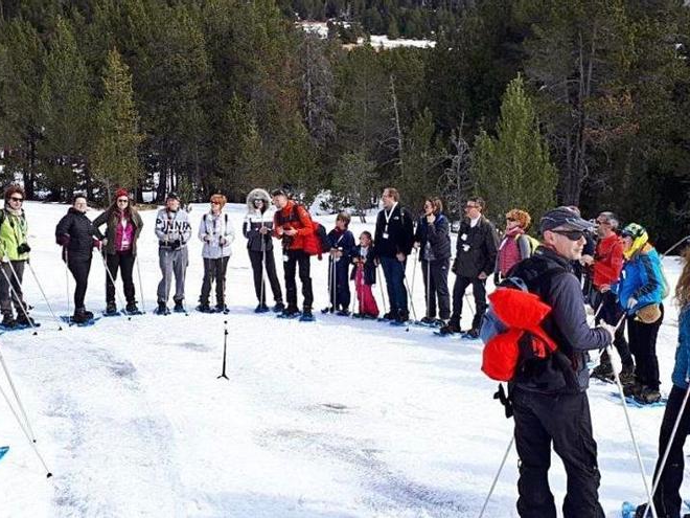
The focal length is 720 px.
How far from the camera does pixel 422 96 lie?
37.8 m

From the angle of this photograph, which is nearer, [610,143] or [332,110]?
[610,143]

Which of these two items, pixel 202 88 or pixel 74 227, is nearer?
pixel 74 227

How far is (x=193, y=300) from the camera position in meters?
13.6

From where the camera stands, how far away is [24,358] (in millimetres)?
8850

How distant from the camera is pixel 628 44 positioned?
92.7 feet

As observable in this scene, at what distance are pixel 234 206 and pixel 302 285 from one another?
25684mm

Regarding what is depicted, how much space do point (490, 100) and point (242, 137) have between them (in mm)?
12297

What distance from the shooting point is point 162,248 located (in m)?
12.0

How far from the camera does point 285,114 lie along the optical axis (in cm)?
4055

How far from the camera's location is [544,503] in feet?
13.7

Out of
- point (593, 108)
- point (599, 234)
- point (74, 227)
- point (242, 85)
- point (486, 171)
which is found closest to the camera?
point (599, 234)

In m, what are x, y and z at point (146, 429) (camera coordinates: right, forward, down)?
(-1.75, 6.32, 1.50)

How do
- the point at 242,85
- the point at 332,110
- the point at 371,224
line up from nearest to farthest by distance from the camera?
1. the point at 371,224
2. the point at 242,85
3. the point at 332,110

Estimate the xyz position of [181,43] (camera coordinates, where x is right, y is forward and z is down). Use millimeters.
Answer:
(-8803, 38590, -11585)

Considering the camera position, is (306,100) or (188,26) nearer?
(188,26)

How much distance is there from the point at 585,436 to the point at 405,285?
7.79 m

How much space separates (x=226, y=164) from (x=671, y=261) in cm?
2133

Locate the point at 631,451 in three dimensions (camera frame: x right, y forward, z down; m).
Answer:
(2.46, 6.32, 1.65)

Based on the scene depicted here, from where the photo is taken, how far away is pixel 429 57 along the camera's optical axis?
39.2 meters

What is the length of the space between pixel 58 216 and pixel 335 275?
20441 mm

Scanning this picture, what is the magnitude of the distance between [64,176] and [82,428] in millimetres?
34188

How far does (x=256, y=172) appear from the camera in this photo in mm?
35967
